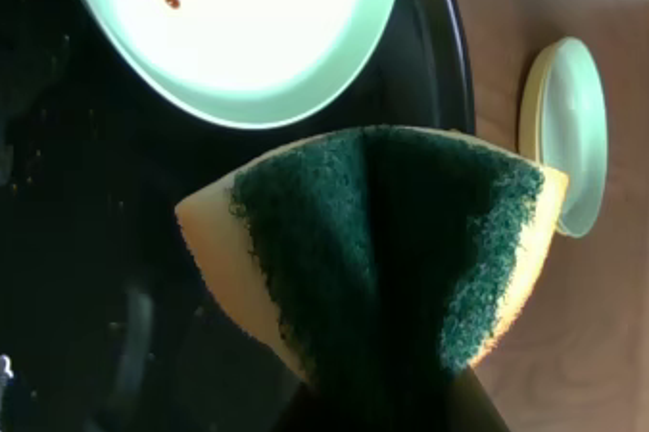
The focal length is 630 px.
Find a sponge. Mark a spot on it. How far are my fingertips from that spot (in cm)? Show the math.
Where the fingertips would meet: pixel (380, 370), depth ~ 9.5 cm
Sponge: pixel (367, 240), depth ~ 8.0 cm
Ahead = object depth - fingertip depth = 8.0 - 9.5 = -1.5 cm
Right of the fingertips ~ -0.1 cm
Down from the fingertips ~ -2.2 cm
Distance = sqrt(ahead**2 + right**2 + down**2) = sqrt((-1.5)**2 + (-0.1)**2 + (-2.2)**2) = 2.7 cm
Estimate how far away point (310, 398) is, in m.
0.076
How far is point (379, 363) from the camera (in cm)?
7.5
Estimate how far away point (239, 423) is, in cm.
27.3
